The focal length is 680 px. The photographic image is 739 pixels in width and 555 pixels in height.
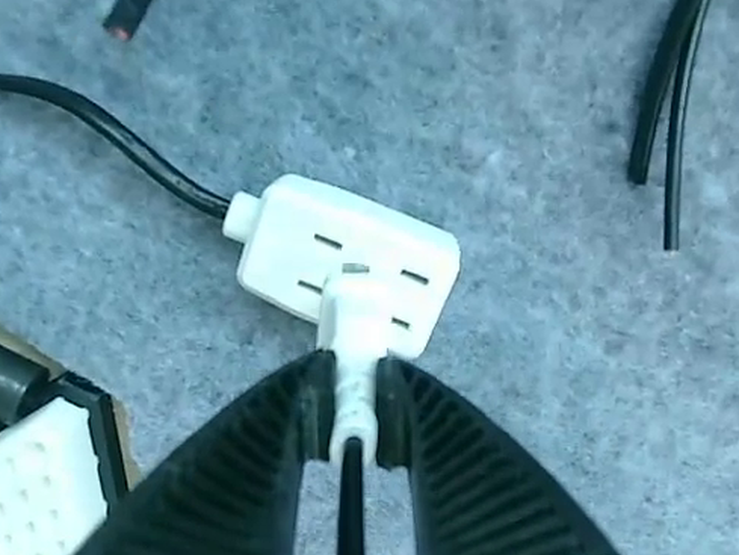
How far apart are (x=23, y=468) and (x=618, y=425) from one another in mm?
164

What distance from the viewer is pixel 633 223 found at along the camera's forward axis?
0.168 m

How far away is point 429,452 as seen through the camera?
0.101 metres

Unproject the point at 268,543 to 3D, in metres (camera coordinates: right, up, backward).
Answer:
(-0.013, -0.033, -0.087)

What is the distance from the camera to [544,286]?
17.7cm

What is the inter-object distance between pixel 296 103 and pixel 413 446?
3.78 inches

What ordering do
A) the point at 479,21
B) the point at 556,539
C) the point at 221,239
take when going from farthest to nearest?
1. the point at 221,239
2. the point at 479,21
3. the point at 556,539

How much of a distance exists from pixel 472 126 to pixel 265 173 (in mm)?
54

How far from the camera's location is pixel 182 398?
0.199 m

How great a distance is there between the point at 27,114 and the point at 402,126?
9.5 cm

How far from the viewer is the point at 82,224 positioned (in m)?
0.185

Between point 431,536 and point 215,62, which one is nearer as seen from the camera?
point 431,536

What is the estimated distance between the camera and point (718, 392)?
0.182m

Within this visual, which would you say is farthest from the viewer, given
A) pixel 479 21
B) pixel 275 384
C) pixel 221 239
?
pixel 221 239

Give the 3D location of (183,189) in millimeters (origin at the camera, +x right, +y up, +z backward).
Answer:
(-47, 22, -176)

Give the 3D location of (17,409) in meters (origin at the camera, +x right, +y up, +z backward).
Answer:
(-0.097, -0.036, -0.195)

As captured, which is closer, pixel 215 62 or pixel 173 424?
pixel 215 62

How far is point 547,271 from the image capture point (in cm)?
17.6

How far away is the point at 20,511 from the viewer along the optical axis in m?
0.196

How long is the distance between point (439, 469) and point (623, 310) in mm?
99

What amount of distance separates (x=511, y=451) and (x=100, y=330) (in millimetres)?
135

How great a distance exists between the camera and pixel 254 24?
0.161m

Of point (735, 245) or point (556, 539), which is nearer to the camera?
point (556, 539)
